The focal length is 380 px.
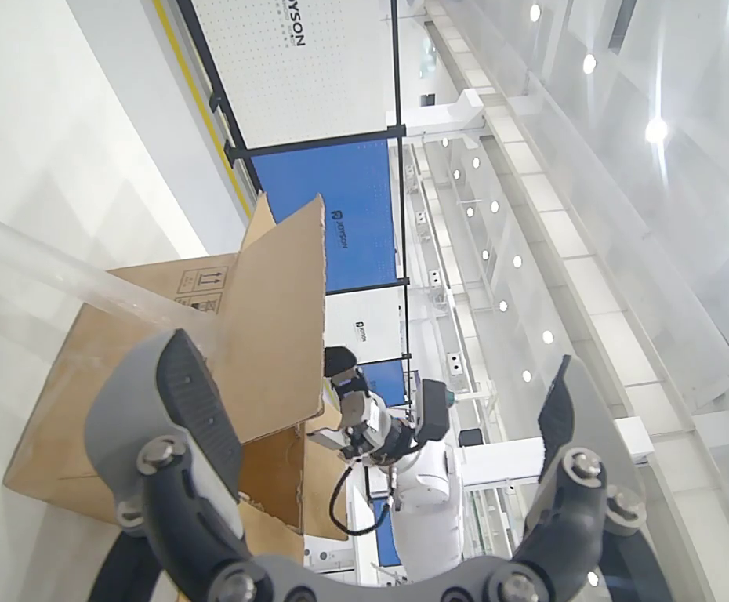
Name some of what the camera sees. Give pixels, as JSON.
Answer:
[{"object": "box", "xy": [277, 295]}]

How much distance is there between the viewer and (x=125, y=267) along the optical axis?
429mm

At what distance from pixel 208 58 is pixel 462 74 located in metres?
6.07

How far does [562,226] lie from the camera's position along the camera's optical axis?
532.2 centimetres

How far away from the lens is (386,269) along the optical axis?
3.58 meters

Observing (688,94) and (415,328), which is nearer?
(688,94)

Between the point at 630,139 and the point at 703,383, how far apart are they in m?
2.94

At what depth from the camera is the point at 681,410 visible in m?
3.89

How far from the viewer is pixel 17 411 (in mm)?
297

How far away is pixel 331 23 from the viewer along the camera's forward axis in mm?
2148

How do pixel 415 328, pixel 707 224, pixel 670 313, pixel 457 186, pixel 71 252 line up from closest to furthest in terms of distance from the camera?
pixel 71 252 → pixel 707 224 → pixel 670 313 → pixel 415 328 → pixel 457 186

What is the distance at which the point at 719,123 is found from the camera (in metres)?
3.29

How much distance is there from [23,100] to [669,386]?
215.55 inches

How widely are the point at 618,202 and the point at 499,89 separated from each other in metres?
3.34

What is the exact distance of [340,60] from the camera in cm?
228.9

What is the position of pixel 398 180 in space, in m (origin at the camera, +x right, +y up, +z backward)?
(0.260, 0.901, -2.910)

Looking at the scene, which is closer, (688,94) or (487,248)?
(688,94)

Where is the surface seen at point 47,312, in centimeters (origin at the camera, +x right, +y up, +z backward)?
(-29.4, -1.0, -34.6)
